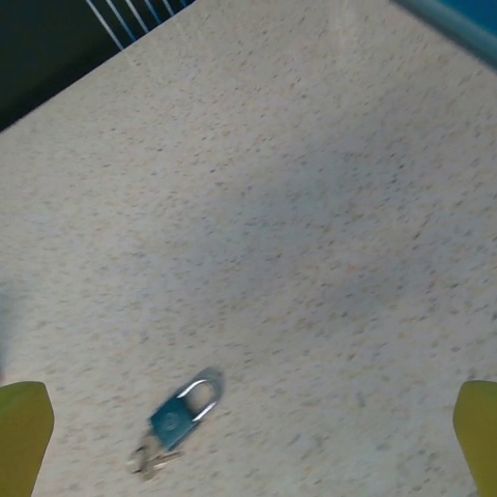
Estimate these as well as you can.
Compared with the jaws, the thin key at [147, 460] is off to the left.
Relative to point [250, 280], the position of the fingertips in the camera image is lower.
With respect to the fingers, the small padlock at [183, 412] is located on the left.
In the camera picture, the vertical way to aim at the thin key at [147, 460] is down.
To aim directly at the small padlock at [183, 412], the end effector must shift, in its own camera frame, down.
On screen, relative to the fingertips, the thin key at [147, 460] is lower.
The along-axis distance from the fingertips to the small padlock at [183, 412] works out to 112 mm.
